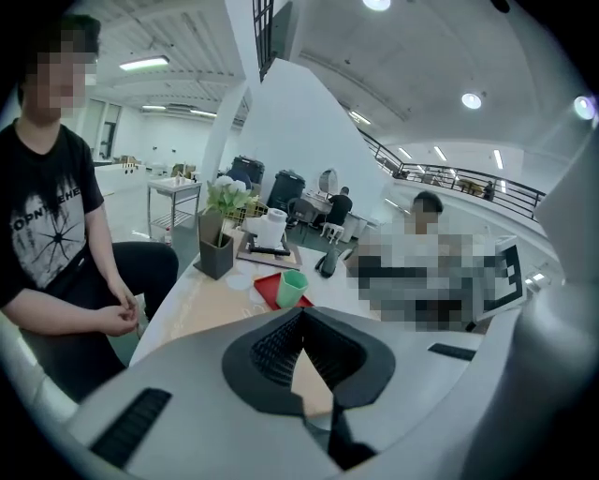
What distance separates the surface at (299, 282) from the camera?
The surface at (299, 282) sits about 34.9 centimeters away.
